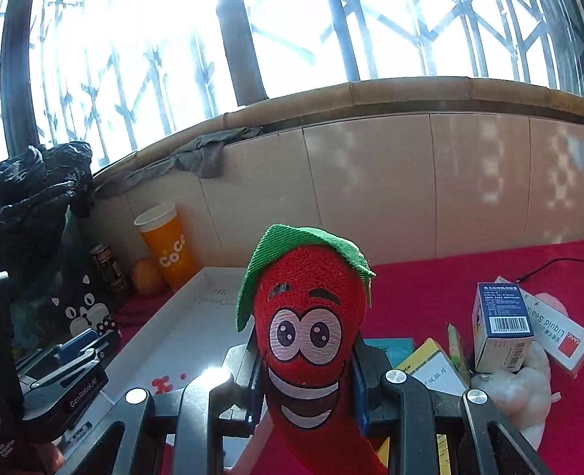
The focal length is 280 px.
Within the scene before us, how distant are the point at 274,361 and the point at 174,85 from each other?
739mm

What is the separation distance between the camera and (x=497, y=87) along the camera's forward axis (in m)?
0.328

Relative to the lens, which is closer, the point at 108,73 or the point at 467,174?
the point at 467,174

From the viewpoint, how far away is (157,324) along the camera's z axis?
397 millimetres

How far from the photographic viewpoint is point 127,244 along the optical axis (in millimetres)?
571

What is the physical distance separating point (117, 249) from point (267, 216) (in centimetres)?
40.8

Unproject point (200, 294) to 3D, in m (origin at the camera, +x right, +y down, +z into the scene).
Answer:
(-0.174, 0.105, 0.492)

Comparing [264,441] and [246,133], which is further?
[246,133]

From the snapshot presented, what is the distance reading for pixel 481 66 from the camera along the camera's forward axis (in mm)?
448

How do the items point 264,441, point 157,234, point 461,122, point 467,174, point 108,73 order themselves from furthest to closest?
point 108,73 > point 157,234 > point 467,174 > point 461,122 > point 264,441

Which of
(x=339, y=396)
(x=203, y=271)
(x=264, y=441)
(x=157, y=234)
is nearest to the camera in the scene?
(x=339, y=396)

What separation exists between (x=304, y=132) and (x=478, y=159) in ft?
0.940

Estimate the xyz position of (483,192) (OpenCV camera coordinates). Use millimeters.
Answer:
(320, -82, 380)

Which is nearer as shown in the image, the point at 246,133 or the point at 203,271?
the point at 246,133

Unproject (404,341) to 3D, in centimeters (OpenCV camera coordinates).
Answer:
(12.5, 11.5, 27.4)

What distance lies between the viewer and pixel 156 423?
5.9 centimetres

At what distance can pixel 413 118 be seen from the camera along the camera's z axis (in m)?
0.361

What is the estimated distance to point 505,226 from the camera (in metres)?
0.391

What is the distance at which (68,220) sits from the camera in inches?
19.25

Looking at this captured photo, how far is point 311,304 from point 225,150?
1.344 ft

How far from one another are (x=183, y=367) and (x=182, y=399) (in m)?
0.327

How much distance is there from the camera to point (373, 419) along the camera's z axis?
6.1cm

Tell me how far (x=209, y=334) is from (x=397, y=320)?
0.913 feet
